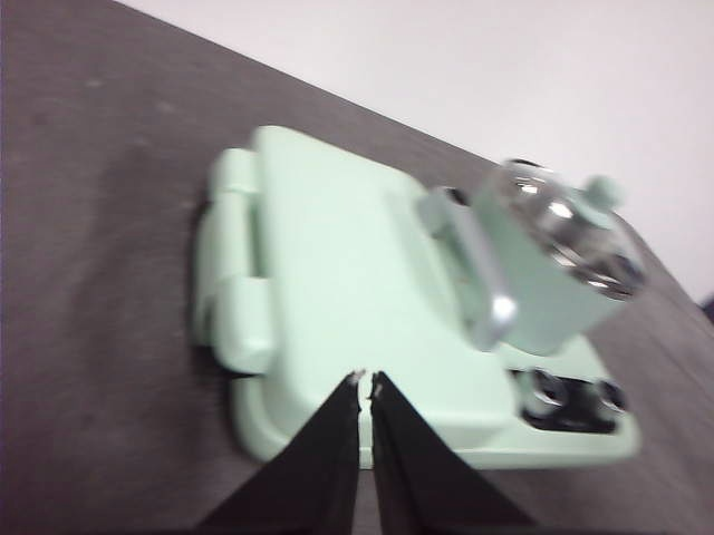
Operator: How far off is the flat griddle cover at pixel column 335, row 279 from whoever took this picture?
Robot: I'd say 307 millimetres.
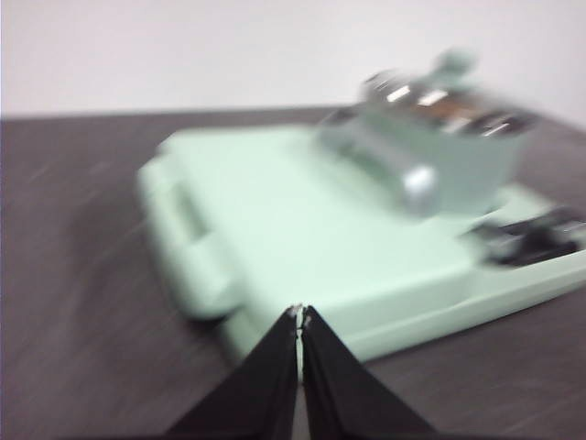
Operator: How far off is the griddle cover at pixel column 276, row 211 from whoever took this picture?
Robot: I'd say 288 millimetres.
